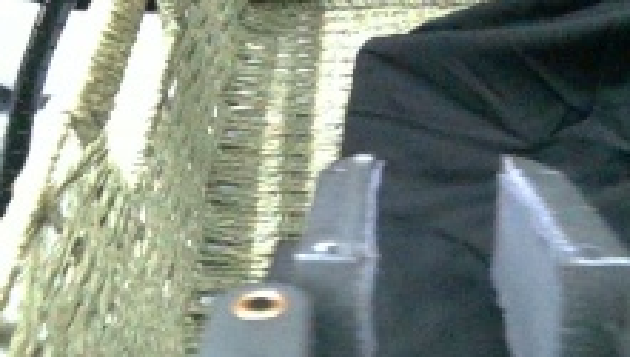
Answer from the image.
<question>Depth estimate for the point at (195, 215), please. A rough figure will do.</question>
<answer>About 254mm.</answer>
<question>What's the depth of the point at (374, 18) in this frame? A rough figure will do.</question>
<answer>About 322mm.</answer>
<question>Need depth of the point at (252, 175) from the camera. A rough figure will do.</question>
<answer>About 276mm.</answer>
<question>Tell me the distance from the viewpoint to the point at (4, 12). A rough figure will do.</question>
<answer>About 1330mm.</answer>
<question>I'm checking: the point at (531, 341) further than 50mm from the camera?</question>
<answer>Yes.</answer>
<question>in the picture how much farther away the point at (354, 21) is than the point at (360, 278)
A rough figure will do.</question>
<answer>About 248mm.</answer>
